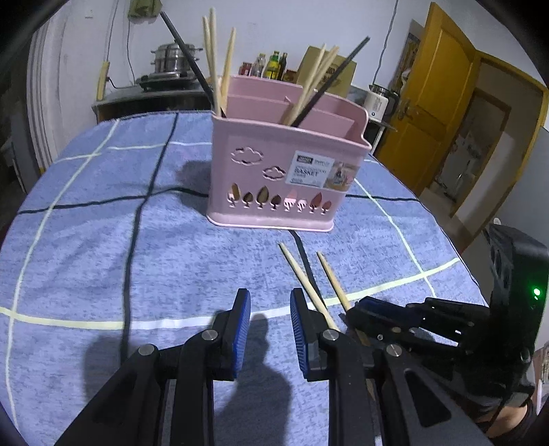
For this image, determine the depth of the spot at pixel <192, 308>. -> 14.7 centimeters
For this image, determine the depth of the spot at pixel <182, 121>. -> 38.1 centimeters
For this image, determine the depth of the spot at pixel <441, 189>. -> 267.7 centimeters
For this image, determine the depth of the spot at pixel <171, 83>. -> 75.8 centimeters
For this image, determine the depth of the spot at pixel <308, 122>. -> 18.5 centimeters
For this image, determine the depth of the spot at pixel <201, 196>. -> 23.3 centimeters
